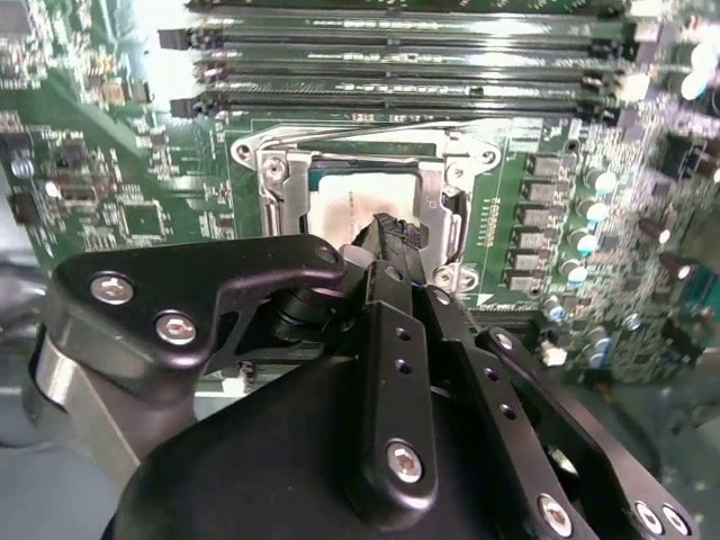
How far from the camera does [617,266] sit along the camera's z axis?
0.645ft

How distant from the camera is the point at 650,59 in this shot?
14.0cm

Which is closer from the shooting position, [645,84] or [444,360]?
[444,360]

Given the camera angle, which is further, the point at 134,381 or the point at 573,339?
the point at 573,339

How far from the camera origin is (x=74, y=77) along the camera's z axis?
0.517 ft

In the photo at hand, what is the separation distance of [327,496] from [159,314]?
3.7cm

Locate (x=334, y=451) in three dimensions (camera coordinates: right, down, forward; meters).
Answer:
(-0.003, 0.028, 0.067)

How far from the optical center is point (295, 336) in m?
0.11

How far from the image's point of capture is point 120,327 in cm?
6.4

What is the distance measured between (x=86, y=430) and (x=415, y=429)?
50 mm

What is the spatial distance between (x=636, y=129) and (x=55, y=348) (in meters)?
0.19

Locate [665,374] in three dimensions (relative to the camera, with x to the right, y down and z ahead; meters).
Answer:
(0.159, 0.055, 0.228)

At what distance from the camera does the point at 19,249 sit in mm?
208

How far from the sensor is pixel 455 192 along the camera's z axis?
0.18 metres

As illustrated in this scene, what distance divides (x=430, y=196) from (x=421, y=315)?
6.7 centimetres

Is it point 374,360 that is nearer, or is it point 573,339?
point 374,360

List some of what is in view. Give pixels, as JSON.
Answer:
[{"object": "thin wire lever", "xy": [353, 133]}]

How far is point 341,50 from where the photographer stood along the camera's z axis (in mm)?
152
